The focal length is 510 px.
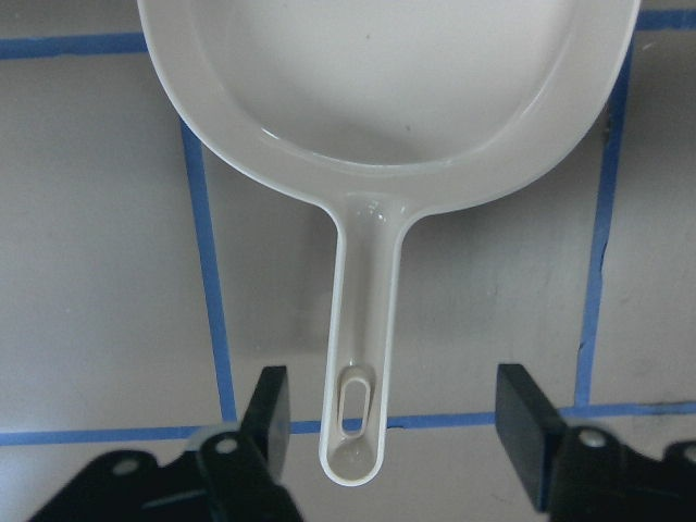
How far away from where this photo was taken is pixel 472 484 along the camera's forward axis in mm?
362

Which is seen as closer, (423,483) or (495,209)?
(495,209)

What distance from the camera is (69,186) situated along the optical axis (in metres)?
0.29

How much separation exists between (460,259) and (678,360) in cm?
16.7

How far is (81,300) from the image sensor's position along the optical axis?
1.018 ft

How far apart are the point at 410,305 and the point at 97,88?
21.6 centimetres

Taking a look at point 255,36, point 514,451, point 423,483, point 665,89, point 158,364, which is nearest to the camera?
point 514,451

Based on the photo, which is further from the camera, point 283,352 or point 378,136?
point 283,352

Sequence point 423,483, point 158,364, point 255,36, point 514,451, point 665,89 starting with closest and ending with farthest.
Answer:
point 514,451 → point 255,36 → point 665,89 → point 158,364 → point 423,483

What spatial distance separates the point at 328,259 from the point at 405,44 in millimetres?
127

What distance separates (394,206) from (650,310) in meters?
0.20

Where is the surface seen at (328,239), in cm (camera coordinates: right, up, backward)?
(-1.7, 1.2, -30.4)

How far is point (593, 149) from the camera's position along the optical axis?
0.29 metres

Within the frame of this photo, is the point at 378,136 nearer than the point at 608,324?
Yes

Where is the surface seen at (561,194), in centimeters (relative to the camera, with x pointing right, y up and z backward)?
(12.1, 3.9, -30.0)

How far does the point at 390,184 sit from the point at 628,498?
0.687ft

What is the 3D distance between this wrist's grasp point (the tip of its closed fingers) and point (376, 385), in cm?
8.7

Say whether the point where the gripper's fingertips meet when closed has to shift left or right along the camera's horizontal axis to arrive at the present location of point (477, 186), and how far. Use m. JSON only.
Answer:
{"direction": "right", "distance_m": 0.050}

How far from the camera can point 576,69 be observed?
0.26 m

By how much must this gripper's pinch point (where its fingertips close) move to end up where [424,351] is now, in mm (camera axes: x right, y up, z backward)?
(32, -21, -169)

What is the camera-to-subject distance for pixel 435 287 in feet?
1.03

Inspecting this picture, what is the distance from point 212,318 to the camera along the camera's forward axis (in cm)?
31.7

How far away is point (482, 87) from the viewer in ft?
0.90

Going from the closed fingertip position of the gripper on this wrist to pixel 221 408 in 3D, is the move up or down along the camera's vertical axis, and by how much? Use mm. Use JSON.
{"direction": "down", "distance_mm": 60}

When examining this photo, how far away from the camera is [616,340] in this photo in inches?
13.00

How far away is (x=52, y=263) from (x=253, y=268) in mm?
119

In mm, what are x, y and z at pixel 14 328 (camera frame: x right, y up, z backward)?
(-213, -43, -315)
